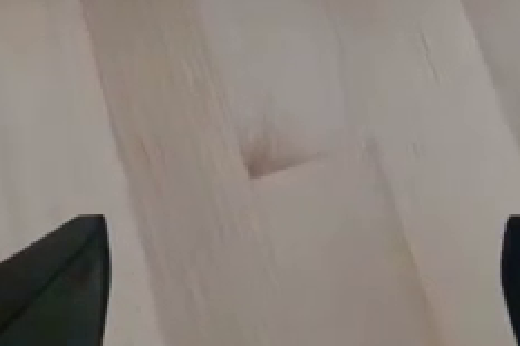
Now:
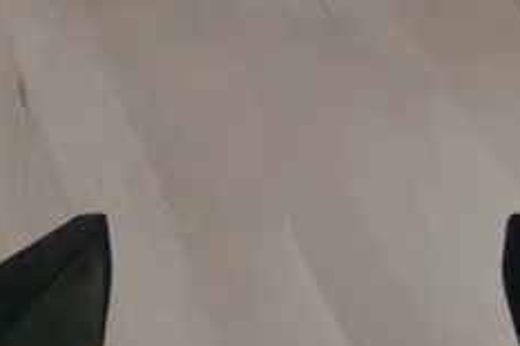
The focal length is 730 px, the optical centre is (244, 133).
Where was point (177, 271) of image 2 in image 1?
out of view
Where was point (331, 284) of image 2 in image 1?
out of view
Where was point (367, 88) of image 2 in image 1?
out of view
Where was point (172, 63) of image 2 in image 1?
out of view
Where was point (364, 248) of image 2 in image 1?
out of view
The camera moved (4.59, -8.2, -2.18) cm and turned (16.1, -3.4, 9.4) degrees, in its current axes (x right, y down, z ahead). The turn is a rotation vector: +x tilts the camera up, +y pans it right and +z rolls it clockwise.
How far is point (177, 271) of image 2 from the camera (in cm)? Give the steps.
Match in image 1: out of view, so can't triangulate
Depth ≈ 32.9 cm
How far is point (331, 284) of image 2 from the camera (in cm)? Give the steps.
Match in image 1: out of view, so can't triangulate
Depth ≈ 30.5 cm
